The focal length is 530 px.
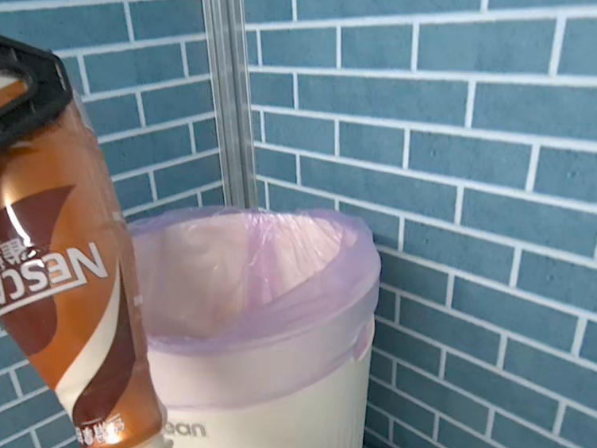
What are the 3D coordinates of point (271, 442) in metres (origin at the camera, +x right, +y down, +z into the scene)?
(-0.020, 0.155, 0.384)

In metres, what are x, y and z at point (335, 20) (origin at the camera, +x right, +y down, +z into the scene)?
(0.034, -0.181, 0.589)

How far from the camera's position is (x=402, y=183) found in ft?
1.870

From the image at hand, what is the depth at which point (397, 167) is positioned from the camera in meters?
0.571

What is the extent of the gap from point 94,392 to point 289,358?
196mm

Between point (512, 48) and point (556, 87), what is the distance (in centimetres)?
4.5

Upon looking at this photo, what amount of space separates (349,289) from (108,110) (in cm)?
36.9

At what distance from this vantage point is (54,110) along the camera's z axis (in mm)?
183

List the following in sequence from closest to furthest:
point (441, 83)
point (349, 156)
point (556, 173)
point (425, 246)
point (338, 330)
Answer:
point (338, 330), point (556, 173), point (441, 83), point (425, 246), point (349, 156)

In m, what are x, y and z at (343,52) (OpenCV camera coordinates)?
(0.043, -0.154, 0.591)

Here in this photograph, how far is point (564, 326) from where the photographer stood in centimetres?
47.7

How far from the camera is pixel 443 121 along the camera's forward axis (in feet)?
1.714

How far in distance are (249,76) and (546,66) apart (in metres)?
0.358

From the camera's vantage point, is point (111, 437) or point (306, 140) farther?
point (306, 140)

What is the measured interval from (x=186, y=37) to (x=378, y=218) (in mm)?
301

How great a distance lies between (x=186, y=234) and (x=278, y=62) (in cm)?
22.1

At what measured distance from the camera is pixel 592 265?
1.476 feet

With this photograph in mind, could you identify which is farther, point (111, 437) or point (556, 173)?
point (556, 173)

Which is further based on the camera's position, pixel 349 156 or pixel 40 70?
pixel 349 156

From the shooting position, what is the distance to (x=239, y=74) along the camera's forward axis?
702 millimetres

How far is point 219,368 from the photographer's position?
1.149 ft

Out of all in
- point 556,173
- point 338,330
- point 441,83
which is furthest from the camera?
point 441,83

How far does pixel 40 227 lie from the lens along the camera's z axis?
0.575 feet
